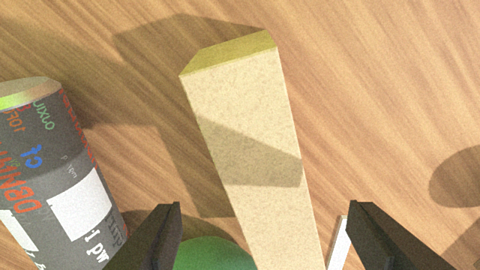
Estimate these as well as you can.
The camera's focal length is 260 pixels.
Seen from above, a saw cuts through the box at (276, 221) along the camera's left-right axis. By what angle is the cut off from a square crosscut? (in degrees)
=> 18
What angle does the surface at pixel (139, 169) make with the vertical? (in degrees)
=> 90
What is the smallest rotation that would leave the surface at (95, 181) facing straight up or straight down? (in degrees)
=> 87
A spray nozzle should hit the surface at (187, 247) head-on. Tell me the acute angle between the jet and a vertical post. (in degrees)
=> 62
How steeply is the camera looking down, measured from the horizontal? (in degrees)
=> 62
